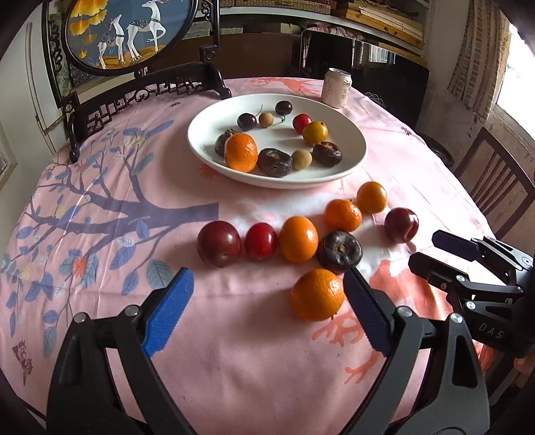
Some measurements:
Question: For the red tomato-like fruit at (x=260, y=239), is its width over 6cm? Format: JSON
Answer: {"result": false}

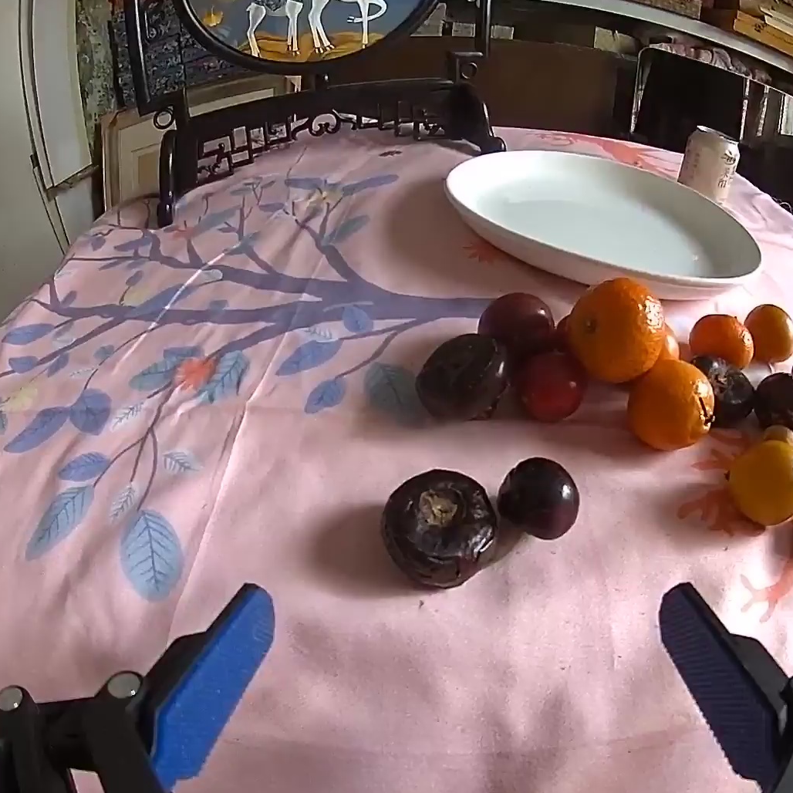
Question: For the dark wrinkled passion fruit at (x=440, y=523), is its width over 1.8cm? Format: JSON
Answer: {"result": true}

